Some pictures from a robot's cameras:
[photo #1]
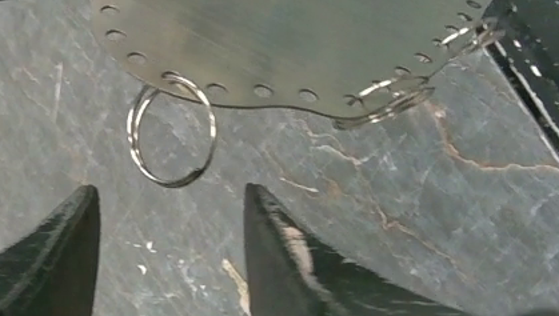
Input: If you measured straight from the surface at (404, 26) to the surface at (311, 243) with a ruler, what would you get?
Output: 66 mm
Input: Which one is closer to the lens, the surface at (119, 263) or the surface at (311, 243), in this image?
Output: the surface at (311, 243)
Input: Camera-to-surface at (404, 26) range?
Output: 148 mm
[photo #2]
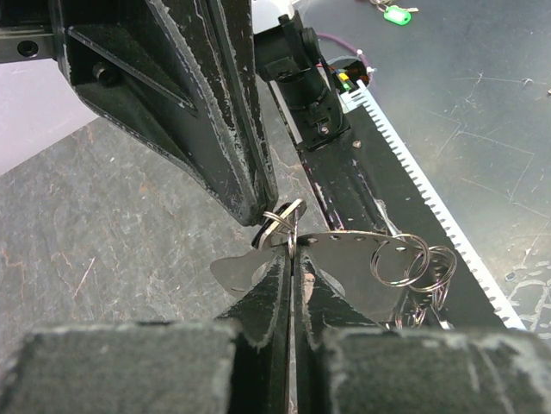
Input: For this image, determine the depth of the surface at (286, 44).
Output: 451 mm
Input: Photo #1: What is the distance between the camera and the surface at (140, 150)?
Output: 542 mm
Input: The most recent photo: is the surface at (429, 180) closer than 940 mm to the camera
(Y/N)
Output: Y
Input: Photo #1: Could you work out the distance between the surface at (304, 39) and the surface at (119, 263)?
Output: 475 mm
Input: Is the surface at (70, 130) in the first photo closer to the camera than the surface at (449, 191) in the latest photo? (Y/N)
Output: N
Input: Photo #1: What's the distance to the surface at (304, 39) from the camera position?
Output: 135 mm
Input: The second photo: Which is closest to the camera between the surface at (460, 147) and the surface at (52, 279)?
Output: the surface at (460, 147)
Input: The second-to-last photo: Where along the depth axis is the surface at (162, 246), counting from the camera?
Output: 528 mm
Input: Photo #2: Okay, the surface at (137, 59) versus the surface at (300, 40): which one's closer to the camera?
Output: the surface at (137, 59)
